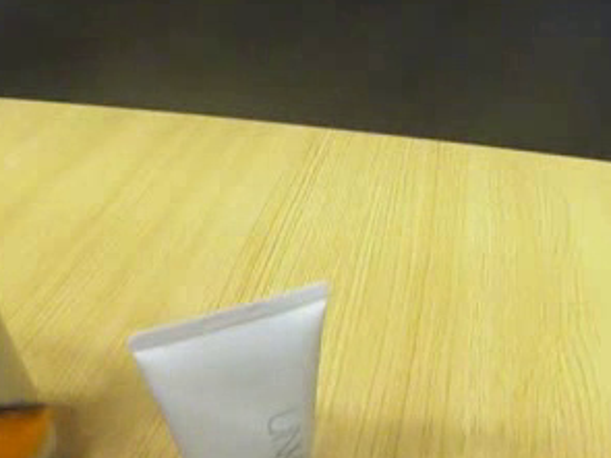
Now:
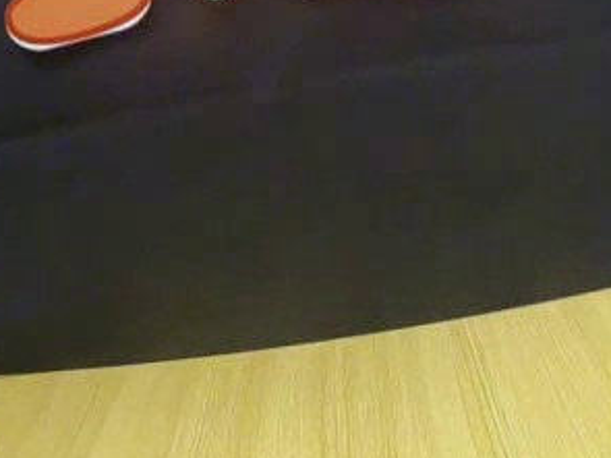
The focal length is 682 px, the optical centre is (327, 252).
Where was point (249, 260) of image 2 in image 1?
[116, 4]
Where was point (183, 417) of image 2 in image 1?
[12, 137]
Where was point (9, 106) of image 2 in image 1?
out of view
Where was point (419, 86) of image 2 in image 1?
out of view
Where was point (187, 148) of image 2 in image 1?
out of view
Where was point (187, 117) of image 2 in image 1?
out of view
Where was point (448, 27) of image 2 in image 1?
out of view
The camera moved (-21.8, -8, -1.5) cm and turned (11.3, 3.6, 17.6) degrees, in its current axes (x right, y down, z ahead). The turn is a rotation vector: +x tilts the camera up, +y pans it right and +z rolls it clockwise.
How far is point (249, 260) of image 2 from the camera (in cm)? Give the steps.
In image 1: (116, 4)
Lens distortion: too large to triangulate
Depth ≈ 61.7 cm
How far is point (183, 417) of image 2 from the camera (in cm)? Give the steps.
In image 1: (12, 137)
Lens distortion: too large to triangulate
Depth ≈ 60.9 cm
